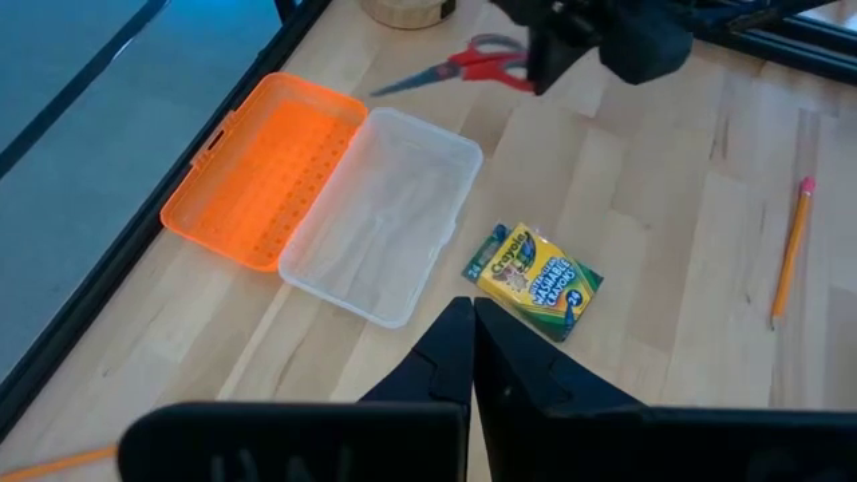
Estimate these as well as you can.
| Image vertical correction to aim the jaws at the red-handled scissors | up |
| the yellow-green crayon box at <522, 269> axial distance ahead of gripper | 0.284 meters |
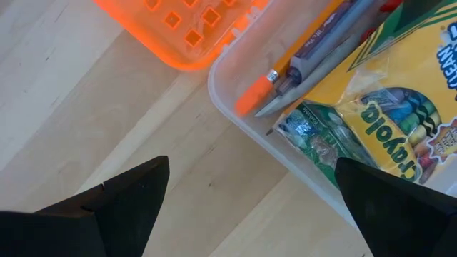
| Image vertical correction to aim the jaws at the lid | up |
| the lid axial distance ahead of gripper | 0.061 meters |
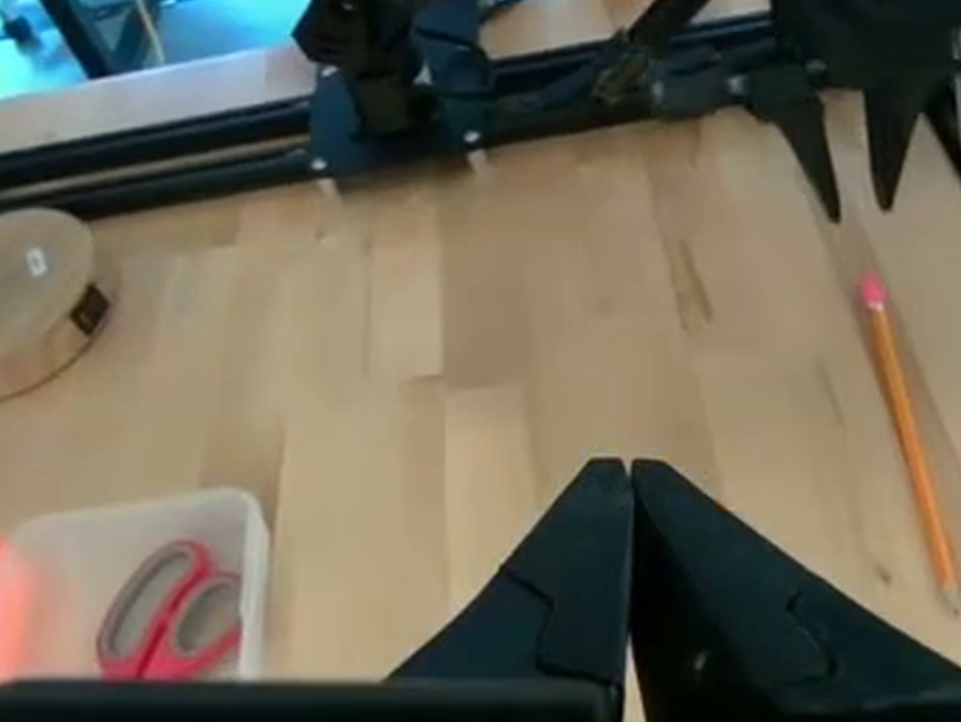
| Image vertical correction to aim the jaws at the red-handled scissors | down |
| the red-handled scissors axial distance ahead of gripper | 0.273 meters |
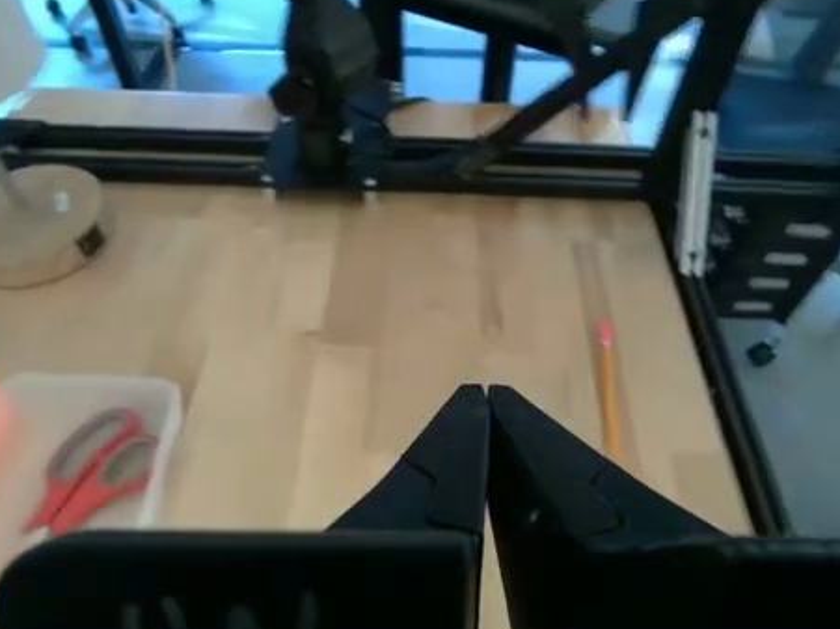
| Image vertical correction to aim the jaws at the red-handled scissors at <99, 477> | down |
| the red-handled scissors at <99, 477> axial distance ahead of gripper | 0.263 meters |
